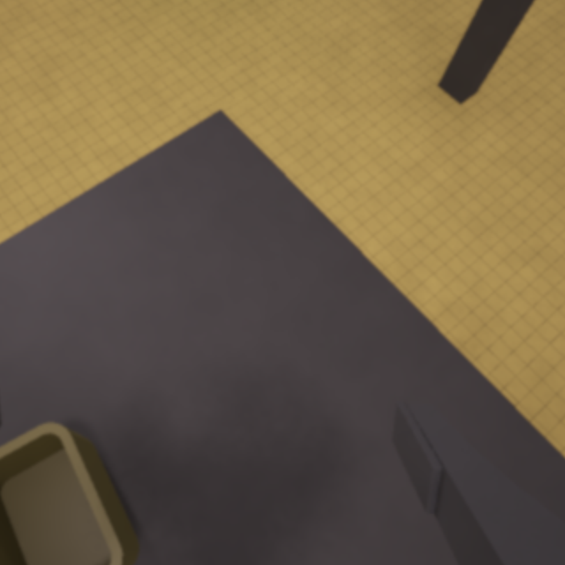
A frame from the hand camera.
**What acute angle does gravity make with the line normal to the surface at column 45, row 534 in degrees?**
0°

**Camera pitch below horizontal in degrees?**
66°

